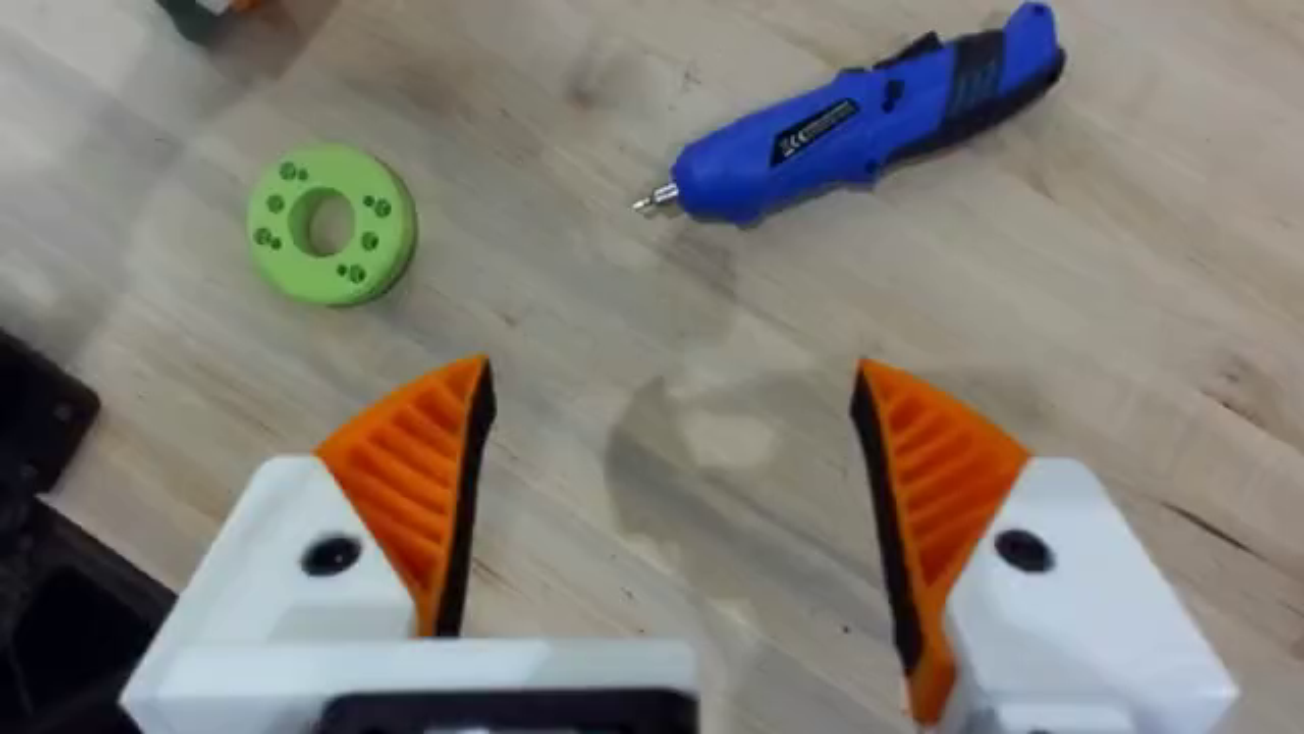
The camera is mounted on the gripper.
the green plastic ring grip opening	9.3 centimeters.
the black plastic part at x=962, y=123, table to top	3.5 centimeters.
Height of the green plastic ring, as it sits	2.0 centimeters.
